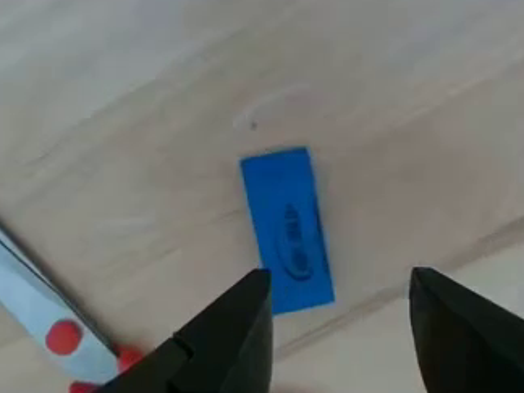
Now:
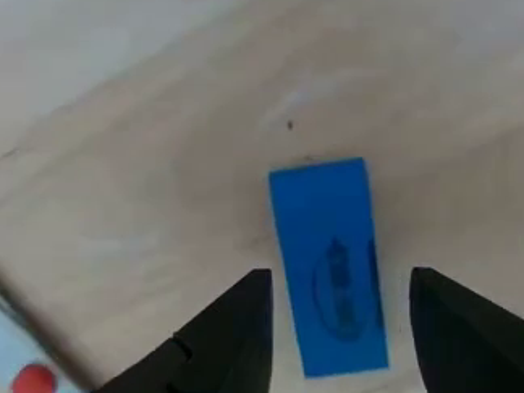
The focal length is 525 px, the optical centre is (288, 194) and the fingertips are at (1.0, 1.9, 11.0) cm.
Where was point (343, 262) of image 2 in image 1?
[296, 222]
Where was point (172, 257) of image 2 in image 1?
[167, 230]
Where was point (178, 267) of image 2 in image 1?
[172, 237]
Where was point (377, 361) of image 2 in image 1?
[326, 297]
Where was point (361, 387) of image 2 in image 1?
[315, 323]
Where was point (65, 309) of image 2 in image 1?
[87, 274]
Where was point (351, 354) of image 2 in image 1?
[306, 293]
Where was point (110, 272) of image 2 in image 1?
[122, 242]
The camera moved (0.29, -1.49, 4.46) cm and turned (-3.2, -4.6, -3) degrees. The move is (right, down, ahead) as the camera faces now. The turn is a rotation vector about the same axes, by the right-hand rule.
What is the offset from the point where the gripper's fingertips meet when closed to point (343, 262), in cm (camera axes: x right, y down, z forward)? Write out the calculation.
In image 1: (296, 222)
Lens distortion: small
Without the rotation = (296, 222) rotated by (3.2, 4.6, 3) degrees = (338, 194)
Parallax in y = 194 − 262 = -68 px
Pixels from centre = 194 − 194 = 0 px
Depth = (focal length × move down − pixels from centre × move ahead) / parallax = (525 × (-1.49) − 0 × 4.46) / (-68) = (-782.25 − 0) / (-68) = -782.25 / (-68) = 11.5 cm
Right of the camera = (x − centre x) × depth / focal length = (343 − 288) × 11.5 / 525 = 1.2 cm
Down from the camera = (y − centre y) × depth / focal length = (262 − 194) × 11.5 / 525 = 1.5 cm
From the fingertips = (right, down, depth) − fingertips = (1.2, 1.5, 11.5) − (1.0, 1.9, 11.0) = (0.2, -0.4, 0.5) cm
If I closed now, would that point be between the fingertips? maybe
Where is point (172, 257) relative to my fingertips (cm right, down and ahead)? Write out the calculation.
In image 1: (167, 230)
Lens distortion: small
Without the rotation = (167, 230) rotated by (3.2, 4.6, 3) degrees = (210, 195)
Parallax in y = 195 − 257 = -62 px
Pixels from centre = 195 − 194 = 1 px
Depth = (focal length × move down − pixels from centre × move ahead) / parallax = (525 × (-1.49) − 1 × 4.46) / (-62) = (-782.25 − 4.46) / (-62) = -786.71 / (-62) = 12.7 cm
Right of the camera = (x − centre x) × depth / focal length = (172 − 288) × 12.7 / 525 = -2.8 cm
Down from the camera = (y − centre y) × depth / focal length = (257 − 194) × 12.7 / 525 = 1.5 cm
From the fingertips = (right, down, depth) − fingertips = (-2.8, 1.5, 12.7) − (1.0, 1.9, 11.0) = (-3.8, -0.4, 1.7) cm
If I closed now, would that point be between the fingertips? no
